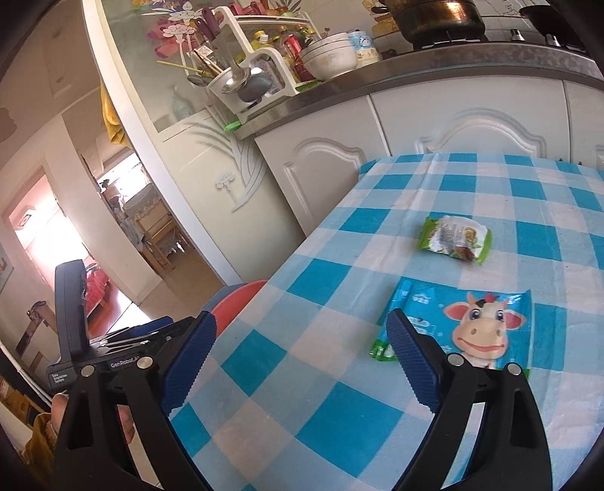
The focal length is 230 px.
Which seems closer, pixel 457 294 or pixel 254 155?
pixel 457 294

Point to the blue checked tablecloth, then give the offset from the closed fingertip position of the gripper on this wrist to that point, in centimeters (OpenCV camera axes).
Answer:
(340, 397), offset (2.5, 6.9, 1.2)

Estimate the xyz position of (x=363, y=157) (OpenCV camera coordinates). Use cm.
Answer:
(13.6, -21.1, 49.2)

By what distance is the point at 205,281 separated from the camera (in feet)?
5.681

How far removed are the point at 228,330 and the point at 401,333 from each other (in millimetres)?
205

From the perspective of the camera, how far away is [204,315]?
10.2 centimetres

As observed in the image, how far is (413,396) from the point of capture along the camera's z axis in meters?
0.119

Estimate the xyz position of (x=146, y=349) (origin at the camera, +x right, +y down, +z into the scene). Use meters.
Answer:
(-0.122, 0.076, 0.137)

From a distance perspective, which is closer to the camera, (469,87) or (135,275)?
(469,87)

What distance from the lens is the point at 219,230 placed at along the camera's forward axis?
70.4cm

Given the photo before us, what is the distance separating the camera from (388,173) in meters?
0.386

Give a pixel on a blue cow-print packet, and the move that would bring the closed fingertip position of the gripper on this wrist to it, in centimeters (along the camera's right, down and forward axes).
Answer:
[472,329], offset (11.2, 1.6, -1.0)

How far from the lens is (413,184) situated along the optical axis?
0.322 metres

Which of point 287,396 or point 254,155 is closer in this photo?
point 287,396

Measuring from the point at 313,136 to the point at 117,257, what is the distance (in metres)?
2.369

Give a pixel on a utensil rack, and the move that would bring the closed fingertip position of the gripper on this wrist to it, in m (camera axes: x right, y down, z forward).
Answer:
(285, 71), offset (-0.044, -0.452, 0.295)

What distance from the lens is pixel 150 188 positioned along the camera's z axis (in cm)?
192.8

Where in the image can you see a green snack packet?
(455,240)

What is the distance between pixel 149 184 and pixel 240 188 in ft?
6.149

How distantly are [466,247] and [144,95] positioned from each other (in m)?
0.824

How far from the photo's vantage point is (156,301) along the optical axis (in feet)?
6.193
